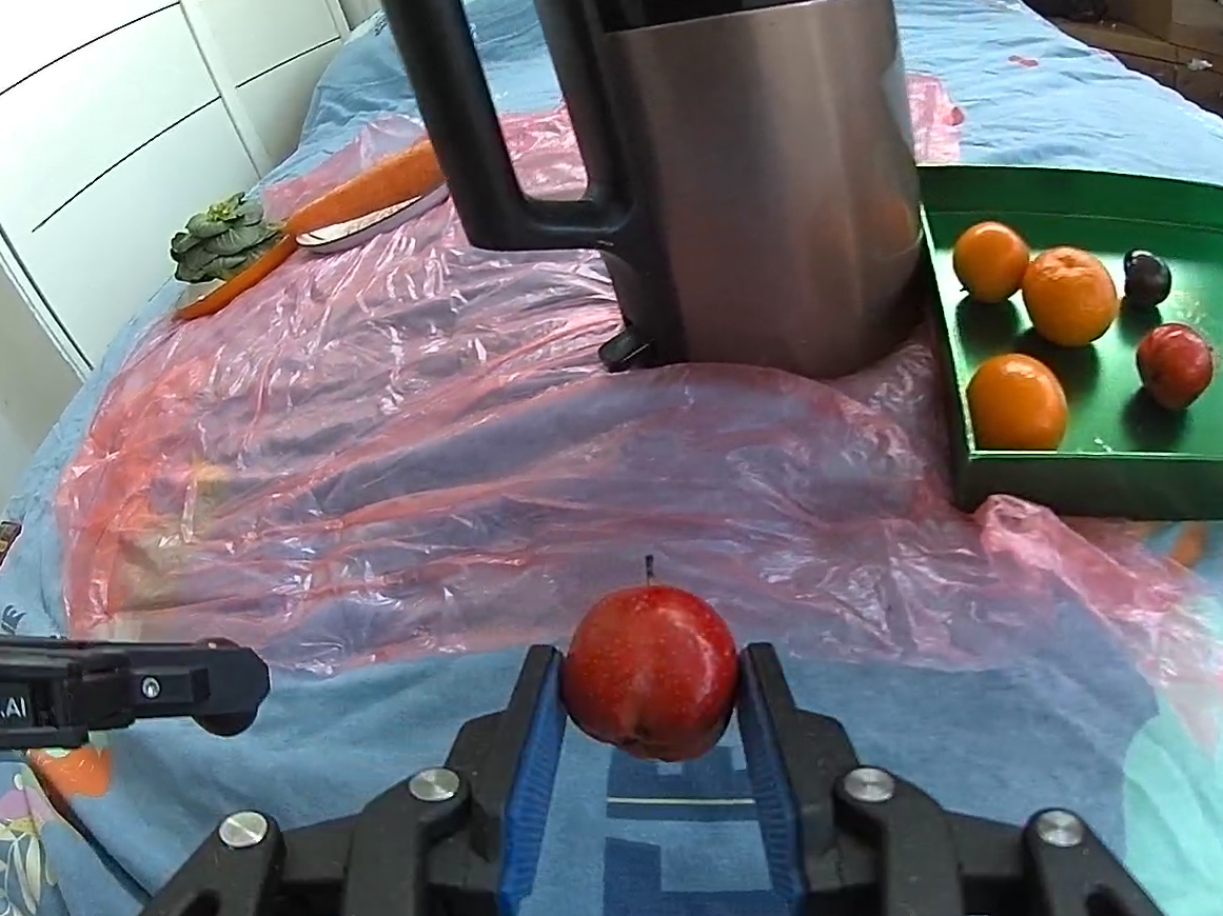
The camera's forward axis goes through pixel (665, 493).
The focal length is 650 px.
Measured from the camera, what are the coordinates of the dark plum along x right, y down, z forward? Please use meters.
(0.234, -0.102, 0.225)
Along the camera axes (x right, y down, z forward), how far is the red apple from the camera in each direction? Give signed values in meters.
(0.000, 0.030, 0.106)
